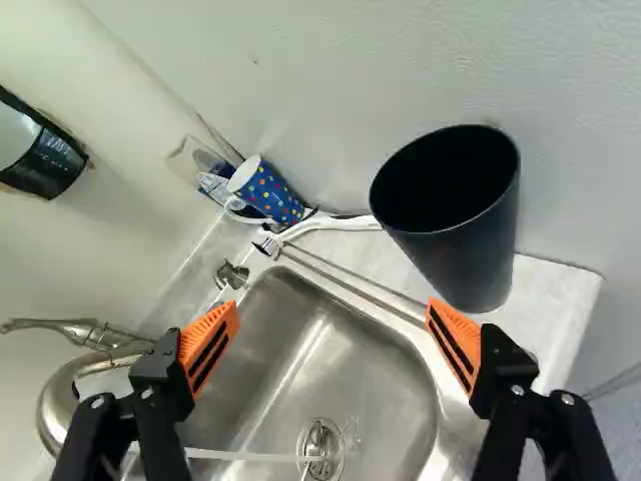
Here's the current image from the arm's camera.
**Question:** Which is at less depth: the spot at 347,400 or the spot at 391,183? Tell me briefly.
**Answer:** Closer: the spot at 391,183

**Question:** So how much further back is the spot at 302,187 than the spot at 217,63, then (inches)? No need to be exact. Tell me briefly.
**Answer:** Something like 8 in.

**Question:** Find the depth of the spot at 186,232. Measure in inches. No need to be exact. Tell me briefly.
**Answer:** Close to 21 in.

